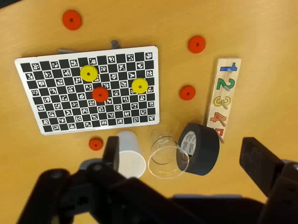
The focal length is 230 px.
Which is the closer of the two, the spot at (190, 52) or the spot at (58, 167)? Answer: the spot at (190, 52)
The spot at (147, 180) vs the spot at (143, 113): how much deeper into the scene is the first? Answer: 4.7 in
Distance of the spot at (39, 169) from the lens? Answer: 24.5 in
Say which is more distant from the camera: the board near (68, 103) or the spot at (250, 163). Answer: the board near (68, 103)
